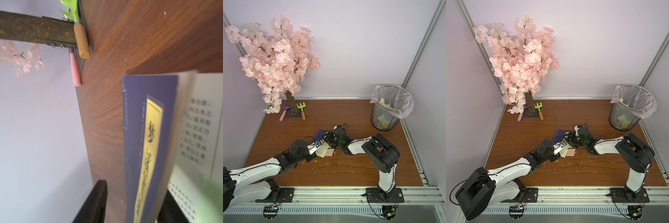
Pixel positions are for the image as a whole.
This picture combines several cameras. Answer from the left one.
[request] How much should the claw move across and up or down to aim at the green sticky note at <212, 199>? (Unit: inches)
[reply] 2.4 inches to the right / 0.1 inches down
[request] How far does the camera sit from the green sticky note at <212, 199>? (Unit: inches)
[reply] 3.5 inches
